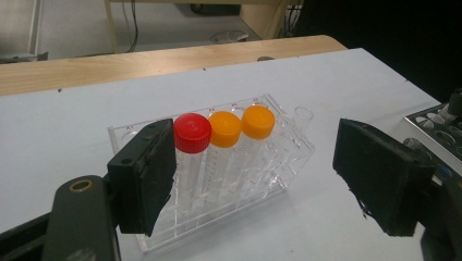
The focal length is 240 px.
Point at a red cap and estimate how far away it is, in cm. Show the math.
Location: (191, 125)
Endpoints: (192, 113), (192, 152)
Span in pixels = 152 − 113 = 39 px
Real span ≈ 2.2 cm
Depth = focal length × real span ÷ span in pixels = 240 × 2.2 ÷ 39 = 13.5 cm
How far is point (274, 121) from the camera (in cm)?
14.9
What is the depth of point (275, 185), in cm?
25.0
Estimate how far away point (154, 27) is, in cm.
186.4
